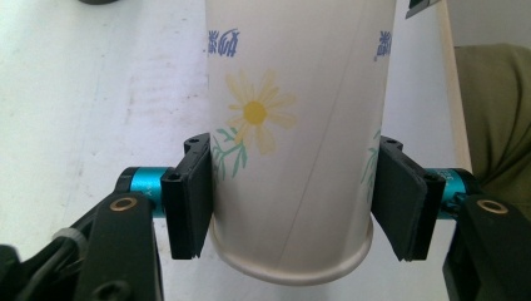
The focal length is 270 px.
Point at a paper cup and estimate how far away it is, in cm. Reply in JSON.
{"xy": [299, 52], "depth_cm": 6.9}
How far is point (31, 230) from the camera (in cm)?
22.5
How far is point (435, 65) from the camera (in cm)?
21.0
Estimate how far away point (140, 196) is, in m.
0.071
